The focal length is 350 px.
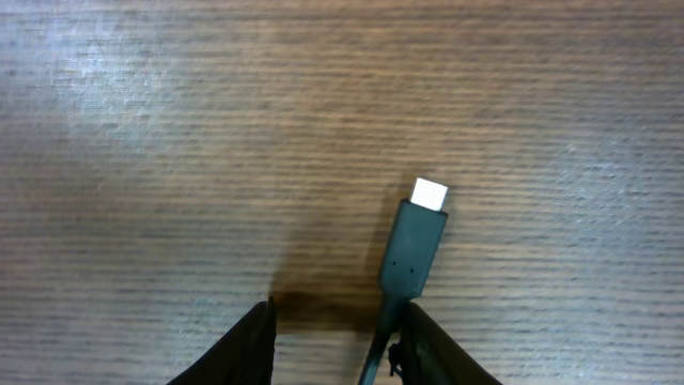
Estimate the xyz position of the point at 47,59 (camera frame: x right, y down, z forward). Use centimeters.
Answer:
(-7.7, -3.5, 9.0)

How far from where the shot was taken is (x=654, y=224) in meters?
0.092

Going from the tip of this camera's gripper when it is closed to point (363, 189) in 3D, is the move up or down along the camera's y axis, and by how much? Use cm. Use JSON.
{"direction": "up", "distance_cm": 3.5}

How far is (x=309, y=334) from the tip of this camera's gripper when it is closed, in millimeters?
13

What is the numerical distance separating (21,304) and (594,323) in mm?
168

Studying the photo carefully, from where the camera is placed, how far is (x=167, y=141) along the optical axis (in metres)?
0.093

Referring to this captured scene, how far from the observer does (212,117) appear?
0.092 meters

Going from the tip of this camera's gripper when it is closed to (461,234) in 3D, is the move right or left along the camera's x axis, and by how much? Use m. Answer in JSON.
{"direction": "right", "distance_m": 0.034}

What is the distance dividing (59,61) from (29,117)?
18mm

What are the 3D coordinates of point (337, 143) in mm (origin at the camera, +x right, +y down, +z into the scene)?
(0, -13, 91)

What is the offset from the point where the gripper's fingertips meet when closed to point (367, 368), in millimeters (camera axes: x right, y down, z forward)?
(8, 16, 5)

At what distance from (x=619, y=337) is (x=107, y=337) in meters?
0.150

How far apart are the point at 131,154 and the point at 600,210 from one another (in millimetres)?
127

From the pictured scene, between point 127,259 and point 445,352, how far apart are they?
0.089 metres

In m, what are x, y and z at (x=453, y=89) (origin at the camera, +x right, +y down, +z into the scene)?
(0.029, -0.026, 0.088)

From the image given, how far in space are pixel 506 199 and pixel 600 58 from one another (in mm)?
41

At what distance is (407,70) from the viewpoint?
0.087 metres

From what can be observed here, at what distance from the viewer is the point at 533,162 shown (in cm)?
9.0

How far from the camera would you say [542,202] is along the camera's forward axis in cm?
9.2

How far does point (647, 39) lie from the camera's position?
84 mm

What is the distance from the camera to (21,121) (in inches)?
3.68

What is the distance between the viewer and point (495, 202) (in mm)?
92
